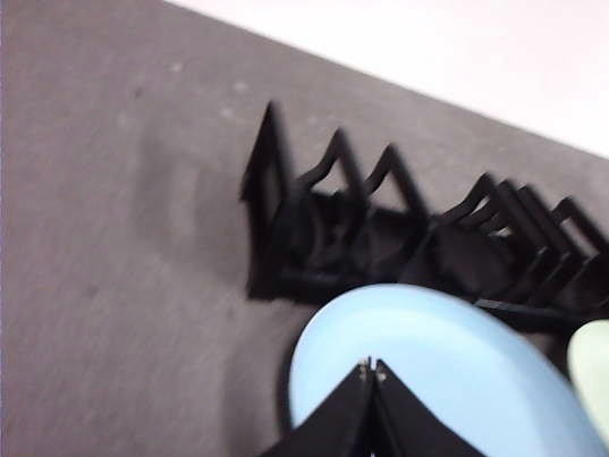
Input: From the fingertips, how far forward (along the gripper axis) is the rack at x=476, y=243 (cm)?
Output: 31
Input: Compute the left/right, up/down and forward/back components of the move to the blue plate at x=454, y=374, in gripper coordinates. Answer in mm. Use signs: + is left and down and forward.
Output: [-55, 113, 185]
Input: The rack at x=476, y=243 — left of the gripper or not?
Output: no
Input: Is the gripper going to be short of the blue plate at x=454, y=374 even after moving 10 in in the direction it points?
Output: no
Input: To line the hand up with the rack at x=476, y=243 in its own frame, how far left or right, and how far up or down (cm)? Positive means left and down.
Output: [-9, 6]
